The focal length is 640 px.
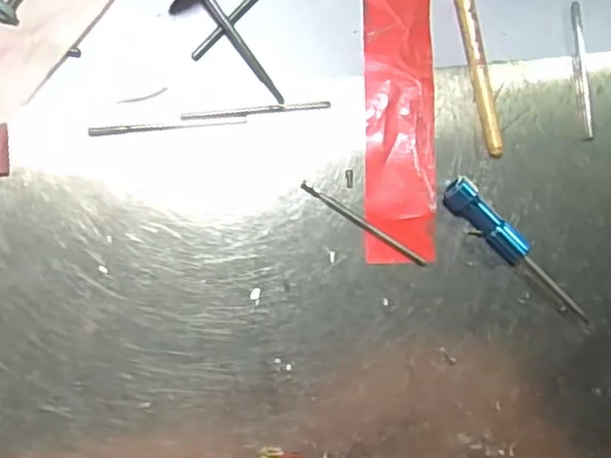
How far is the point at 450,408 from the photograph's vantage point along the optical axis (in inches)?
7.50

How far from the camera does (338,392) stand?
18.7 cm

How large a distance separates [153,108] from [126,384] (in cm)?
7.8

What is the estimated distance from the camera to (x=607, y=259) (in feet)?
0.646

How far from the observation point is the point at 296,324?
18.7 cm

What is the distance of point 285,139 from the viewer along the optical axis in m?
0.189

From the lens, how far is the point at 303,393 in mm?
186

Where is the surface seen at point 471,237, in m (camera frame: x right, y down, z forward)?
(0.052, 0.003, 0.192)

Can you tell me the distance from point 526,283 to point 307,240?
0.228 ft

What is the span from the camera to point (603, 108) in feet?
0.651

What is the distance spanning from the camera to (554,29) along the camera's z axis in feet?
0.647

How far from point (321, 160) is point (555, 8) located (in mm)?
91

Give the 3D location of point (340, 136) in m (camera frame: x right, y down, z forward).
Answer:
(0.011, -0.028, 0.190)

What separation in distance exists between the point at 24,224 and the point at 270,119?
75 millimetres

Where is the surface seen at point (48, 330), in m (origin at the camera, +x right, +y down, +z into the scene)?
(-0.069, 0.028, 0.181)

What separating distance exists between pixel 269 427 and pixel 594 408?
0.333ft

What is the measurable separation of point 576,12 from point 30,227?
178mm

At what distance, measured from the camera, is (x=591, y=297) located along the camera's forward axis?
195 mm
